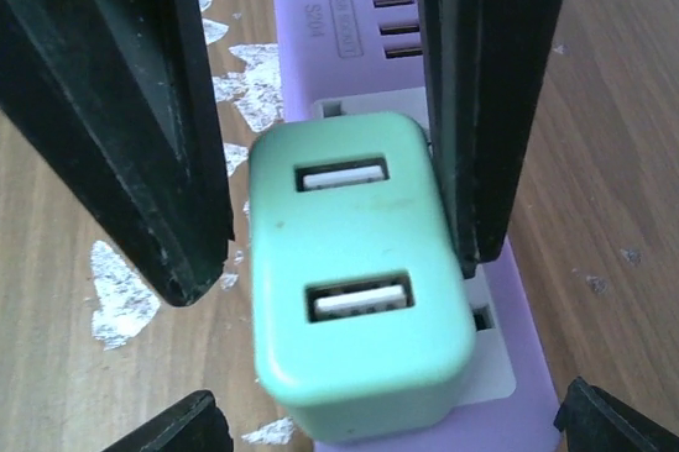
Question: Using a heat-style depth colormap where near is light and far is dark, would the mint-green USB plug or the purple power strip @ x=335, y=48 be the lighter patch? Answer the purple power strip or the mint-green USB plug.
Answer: the mint-green USB plug

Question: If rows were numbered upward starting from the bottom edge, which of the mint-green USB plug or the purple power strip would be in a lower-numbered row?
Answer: the mint-green USB plug

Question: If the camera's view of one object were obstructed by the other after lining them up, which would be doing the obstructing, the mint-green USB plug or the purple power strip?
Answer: the mint-green USB plug

